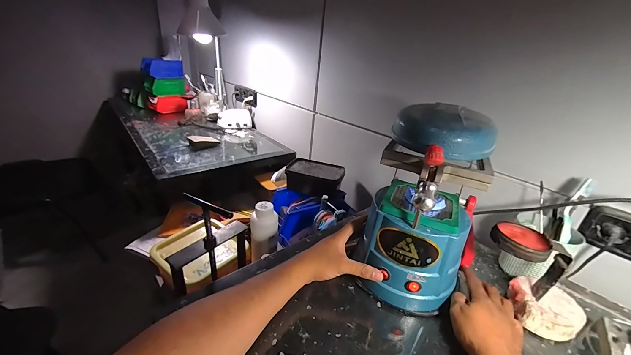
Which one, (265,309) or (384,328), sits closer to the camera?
(265,309)

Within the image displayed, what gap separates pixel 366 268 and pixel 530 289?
0.903 feet

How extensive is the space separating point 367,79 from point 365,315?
78.9 cm

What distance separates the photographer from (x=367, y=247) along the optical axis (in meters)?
0.440

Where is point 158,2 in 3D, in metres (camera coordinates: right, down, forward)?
(-0.775, -0.860, 1.310)

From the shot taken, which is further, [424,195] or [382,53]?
[382,53]

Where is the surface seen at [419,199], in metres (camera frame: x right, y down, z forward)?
(0.118, 0.025, 0.302)

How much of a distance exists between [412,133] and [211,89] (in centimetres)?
126.0

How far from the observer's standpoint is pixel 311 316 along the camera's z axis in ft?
1.314

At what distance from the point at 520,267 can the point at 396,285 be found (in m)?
0.261

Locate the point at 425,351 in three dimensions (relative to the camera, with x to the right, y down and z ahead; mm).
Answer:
(153, 240, 368)

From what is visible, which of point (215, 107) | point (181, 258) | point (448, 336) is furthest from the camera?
point (215, 107)

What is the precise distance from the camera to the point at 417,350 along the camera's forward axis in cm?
36.8

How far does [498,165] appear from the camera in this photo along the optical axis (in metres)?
0.793

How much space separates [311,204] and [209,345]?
1.745ft

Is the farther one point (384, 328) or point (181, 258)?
point (181, 258)

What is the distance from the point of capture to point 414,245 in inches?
14.98

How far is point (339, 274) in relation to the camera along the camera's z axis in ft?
1.360

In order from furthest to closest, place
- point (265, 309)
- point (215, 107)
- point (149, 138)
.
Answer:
1. point (215, 107)
2. point (149, 138)
3. point (265, 309)

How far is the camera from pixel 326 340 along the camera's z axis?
368mm

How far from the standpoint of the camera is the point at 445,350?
1.223 feet

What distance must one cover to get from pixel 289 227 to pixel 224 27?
1212mm

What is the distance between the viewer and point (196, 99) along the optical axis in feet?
4.260
